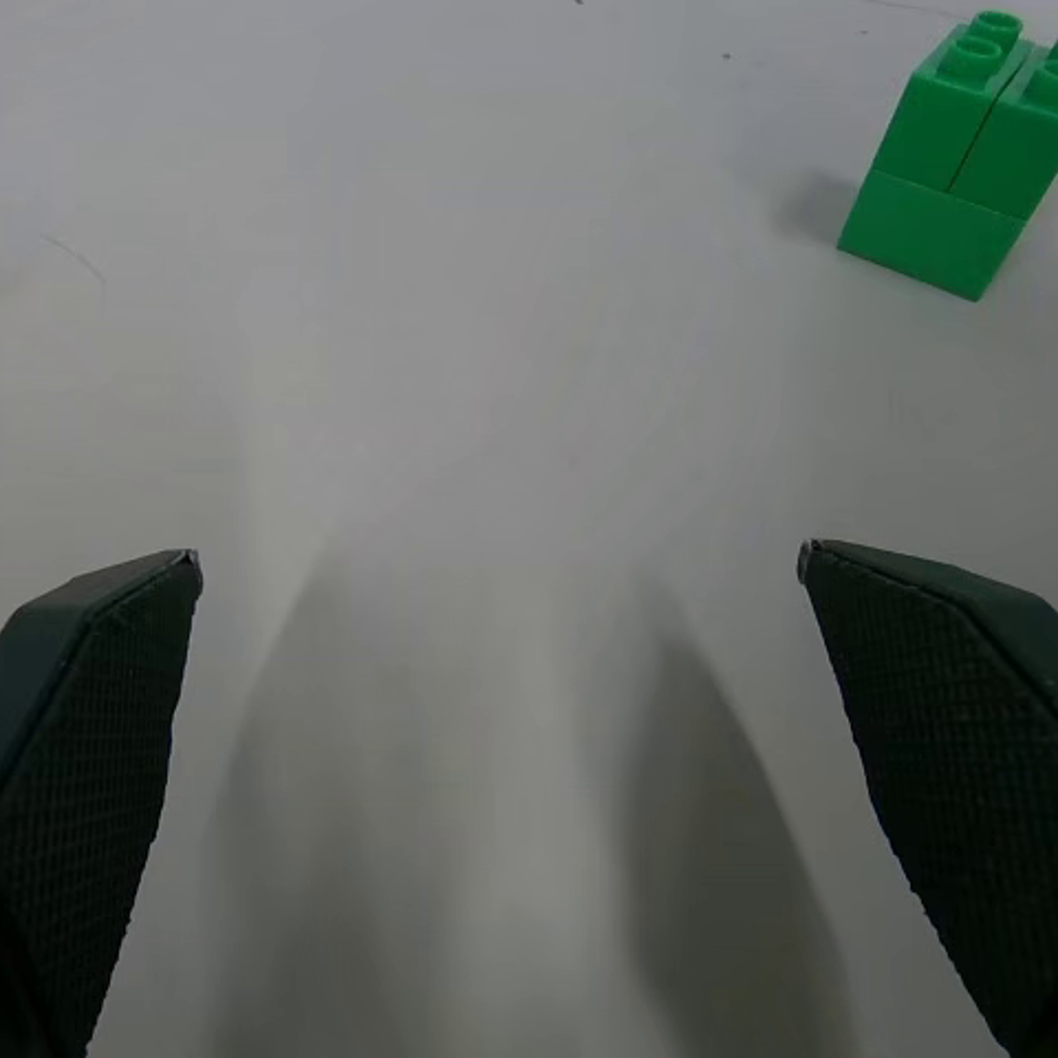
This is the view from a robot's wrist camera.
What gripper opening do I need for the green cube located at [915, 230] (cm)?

1.7 centimeters

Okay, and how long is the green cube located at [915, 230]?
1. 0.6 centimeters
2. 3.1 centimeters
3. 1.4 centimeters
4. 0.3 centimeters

2

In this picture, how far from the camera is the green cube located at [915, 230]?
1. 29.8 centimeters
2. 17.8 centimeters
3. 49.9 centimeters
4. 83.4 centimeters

2

